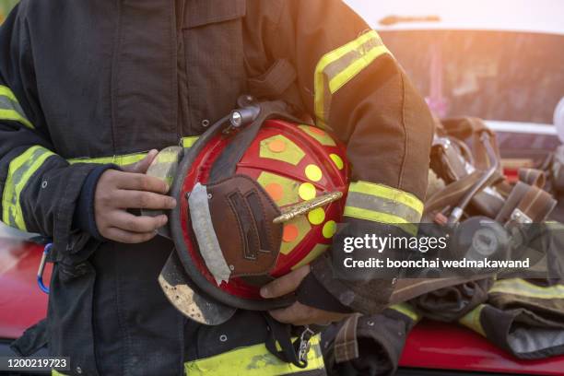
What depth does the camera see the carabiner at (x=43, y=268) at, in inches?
65 inches
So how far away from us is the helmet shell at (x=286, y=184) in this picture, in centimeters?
133 centimeters
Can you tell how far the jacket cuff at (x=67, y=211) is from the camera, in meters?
1.34 meters
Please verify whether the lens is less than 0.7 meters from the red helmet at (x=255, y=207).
no
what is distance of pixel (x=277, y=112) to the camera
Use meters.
1.39 meters
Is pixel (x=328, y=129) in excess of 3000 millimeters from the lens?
no
